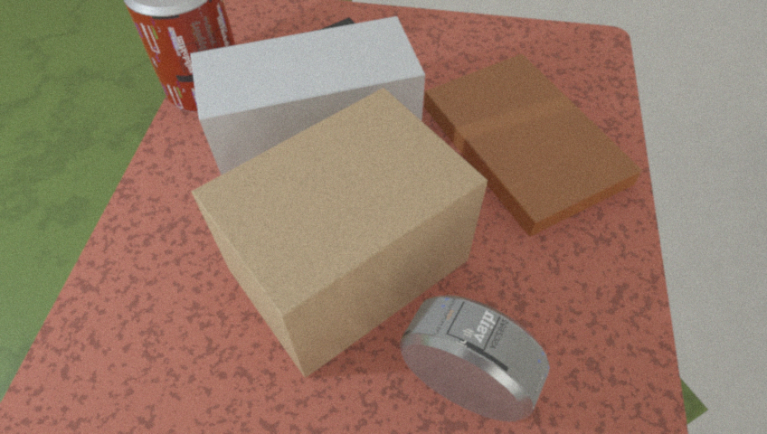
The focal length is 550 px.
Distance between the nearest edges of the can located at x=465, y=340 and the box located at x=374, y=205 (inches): 0.9
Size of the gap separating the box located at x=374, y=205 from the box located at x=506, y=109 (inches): 2.1
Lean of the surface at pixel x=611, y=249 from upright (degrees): 90
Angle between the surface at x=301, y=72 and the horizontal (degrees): 0
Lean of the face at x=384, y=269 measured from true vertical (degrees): 0
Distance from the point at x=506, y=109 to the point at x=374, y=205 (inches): 8.2
